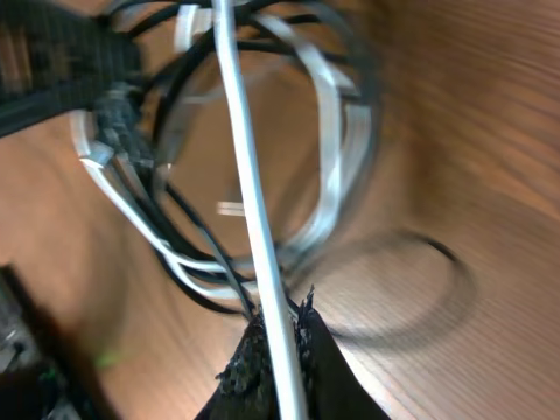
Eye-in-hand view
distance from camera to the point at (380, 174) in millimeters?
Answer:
305 mm
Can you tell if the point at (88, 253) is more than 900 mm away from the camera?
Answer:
No
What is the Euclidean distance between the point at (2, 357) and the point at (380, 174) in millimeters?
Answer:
473 mm
